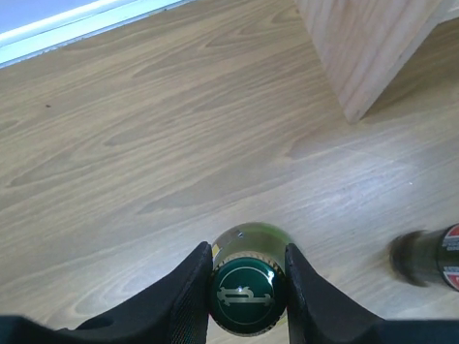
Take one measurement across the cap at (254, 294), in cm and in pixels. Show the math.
True size ~ 1.9 cm
Opposite edges: (208, 294), (287, 294)
Size in pixels = 287 - 208 = 79 px
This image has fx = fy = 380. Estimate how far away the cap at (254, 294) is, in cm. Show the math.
Distance from the camera = focal length * true size / size in pixels = 380 * 1.9 / 79 = 9.1 cm
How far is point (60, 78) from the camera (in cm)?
46.5
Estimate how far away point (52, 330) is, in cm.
3.3
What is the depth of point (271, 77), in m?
0.477
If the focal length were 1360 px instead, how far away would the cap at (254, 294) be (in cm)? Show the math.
Distance from the camera = focal length * true size / size in pixels = 1360 * 1.9 / 79 = 32.7 cm
